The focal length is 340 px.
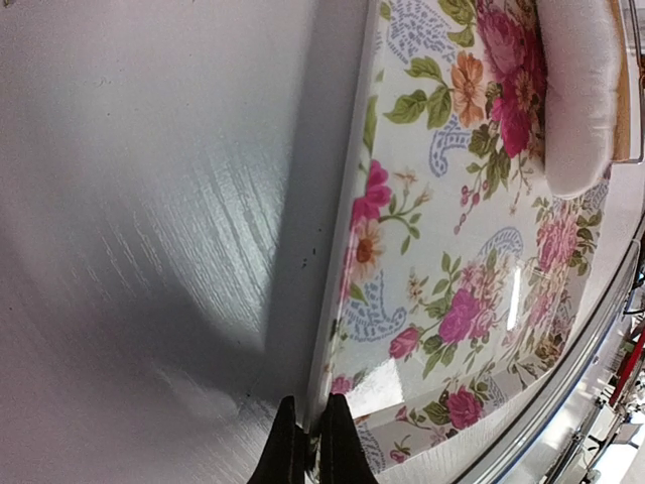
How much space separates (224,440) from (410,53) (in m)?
0.13

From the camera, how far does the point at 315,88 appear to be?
8.0 centimetres

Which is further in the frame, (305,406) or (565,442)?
(565,442)

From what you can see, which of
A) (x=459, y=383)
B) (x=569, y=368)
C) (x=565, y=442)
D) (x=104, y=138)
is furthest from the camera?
(x=565, y=442)

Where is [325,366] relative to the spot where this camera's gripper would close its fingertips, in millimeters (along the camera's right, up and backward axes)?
(3, 14, 0)

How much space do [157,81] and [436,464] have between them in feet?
0.79

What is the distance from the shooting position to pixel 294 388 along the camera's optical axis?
0.10 m

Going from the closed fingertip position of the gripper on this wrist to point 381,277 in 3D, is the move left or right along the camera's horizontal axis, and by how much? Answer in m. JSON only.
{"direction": "right", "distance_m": 0.019}

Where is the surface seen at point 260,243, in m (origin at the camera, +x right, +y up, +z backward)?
(-0.013, -0.002, -0.083)

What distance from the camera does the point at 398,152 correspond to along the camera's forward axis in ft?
0.29

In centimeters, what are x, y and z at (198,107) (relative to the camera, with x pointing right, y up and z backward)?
(-2.5, 2.8, -6.8)

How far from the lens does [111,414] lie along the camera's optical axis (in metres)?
0.07

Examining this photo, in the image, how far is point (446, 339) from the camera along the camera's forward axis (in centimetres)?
12.5

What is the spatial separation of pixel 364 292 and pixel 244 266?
0.115ft

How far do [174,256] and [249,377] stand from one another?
0.04 meters

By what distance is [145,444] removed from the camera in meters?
0.08

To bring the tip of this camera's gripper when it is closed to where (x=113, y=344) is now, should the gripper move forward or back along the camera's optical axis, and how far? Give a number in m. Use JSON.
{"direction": "back", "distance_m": 0.023}

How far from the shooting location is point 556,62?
100mm

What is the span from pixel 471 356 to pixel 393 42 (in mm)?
134

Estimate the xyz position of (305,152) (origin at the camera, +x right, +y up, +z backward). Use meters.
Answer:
(-0.002, 0.020, -0.083)

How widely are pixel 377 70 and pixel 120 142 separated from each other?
0.208 feet

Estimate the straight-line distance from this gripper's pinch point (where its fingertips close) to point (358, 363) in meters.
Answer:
0.02

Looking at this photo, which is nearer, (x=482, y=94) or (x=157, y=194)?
(x=157, y=194)

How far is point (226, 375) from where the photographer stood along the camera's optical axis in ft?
0.29

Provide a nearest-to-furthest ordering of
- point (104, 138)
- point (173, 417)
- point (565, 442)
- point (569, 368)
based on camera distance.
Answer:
point (104, 138) < point (173, 417) < point (569, 368) < point (565, 442)

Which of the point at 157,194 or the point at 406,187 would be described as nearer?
the point at 157,194

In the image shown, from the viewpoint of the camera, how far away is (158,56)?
0.06 m
